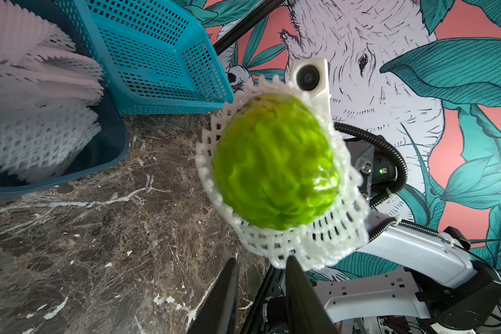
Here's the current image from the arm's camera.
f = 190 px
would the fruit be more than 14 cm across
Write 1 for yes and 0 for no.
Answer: 0
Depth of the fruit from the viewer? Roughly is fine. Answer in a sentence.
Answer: Its depth is about 9 cm.
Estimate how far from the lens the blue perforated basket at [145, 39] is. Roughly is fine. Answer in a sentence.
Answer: Its depth is about 48 cm.
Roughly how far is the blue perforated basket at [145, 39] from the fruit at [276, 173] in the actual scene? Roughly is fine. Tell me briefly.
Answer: Just about 57 cm.
